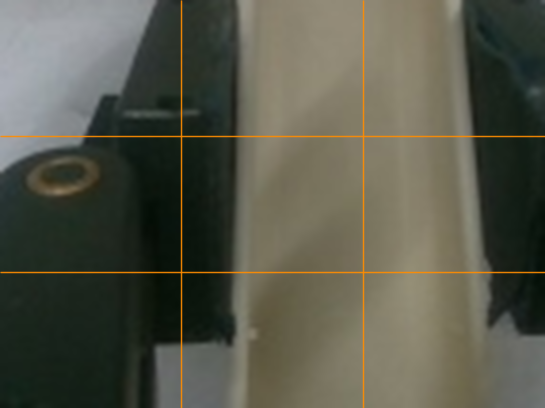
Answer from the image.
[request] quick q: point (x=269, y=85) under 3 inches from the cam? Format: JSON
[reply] {"value": false}
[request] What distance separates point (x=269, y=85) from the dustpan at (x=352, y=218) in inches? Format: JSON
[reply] {"value_in": 0.8}
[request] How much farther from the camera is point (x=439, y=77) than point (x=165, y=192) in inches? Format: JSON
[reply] {"value_in": 0.9}
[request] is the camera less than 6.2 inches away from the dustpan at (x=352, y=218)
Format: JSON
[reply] {"value": true}
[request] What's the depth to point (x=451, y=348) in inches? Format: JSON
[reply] {"value_in": 3.9}
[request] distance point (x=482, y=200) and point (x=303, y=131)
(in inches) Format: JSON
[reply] {"value_in": 1.0}
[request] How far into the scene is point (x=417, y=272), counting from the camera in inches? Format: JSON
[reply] {"value_in": 3.9}
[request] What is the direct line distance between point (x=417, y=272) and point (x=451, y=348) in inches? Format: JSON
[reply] {"value_in": 0.4}
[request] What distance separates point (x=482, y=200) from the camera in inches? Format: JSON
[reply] {"value_in": 3.6}
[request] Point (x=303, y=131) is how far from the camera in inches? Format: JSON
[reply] {"value_in": 4.1}
